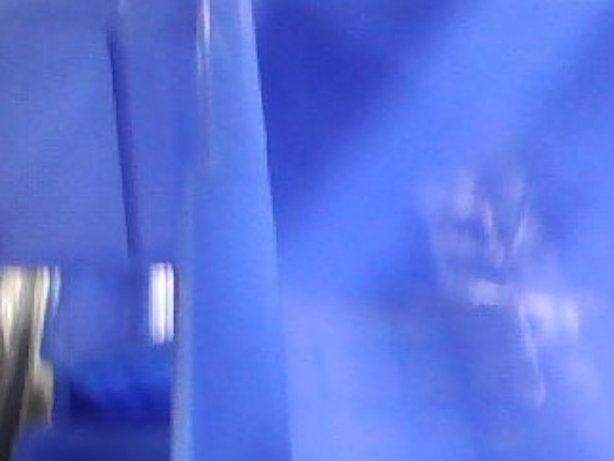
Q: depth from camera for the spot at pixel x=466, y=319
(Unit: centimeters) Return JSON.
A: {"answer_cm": 44}
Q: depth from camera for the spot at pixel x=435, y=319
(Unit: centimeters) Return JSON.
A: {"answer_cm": 44}
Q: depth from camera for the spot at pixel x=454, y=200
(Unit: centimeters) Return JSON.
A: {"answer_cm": 41}
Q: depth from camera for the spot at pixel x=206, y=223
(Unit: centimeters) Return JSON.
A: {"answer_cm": 21}
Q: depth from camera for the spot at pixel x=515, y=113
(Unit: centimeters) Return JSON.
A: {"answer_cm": 38}
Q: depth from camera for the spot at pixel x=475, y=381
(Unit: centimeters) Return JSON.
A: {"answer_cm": 41}
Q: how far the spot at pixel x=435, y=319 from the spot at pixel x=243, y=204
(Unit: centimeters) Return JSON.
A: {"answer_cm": 23}
